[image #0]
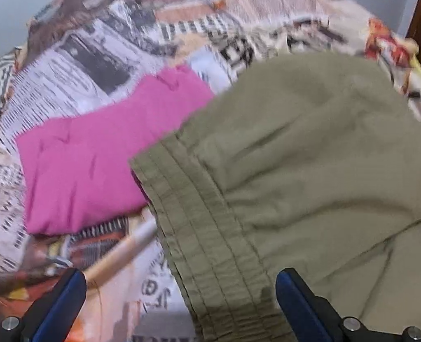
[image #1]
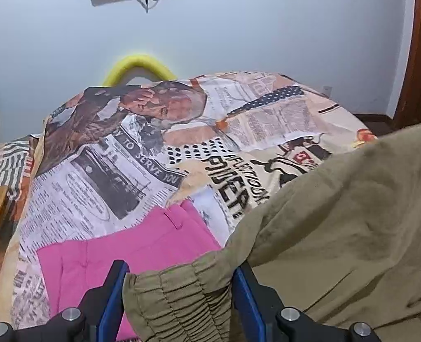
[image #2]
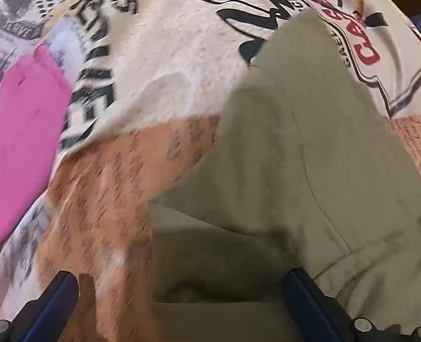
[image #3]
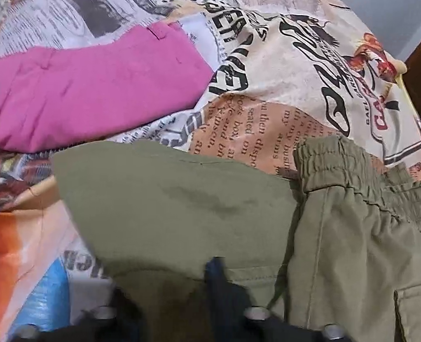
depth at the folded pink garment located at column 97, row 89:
9.5in
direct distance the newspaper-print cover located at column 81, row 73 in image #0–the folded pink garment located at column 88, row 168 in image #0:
8.0in
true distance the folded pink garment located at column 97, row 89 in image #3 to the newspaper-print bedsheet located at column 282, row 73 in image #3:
7.6in
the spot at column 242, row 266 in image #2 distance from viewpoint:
4.1in
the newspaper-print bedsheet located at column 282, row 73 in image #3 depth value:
9.7in
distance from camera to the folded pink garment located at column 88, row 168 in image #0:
9.7in
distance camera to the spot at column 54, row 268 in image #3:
5.0in
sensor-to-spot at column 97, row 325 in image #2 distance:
4.0in
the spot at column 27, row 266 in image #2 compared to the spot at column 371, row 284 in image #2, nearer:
the spot at column 371, row 284 in image #2
